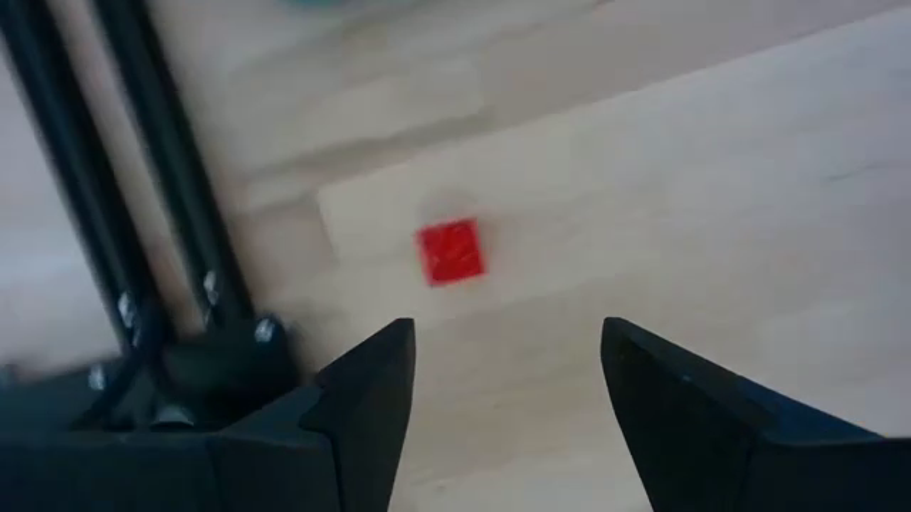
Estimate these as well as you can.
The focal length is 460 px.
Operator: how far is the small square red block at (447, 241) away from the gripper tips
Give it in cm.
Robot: Something like 13.7 cm.
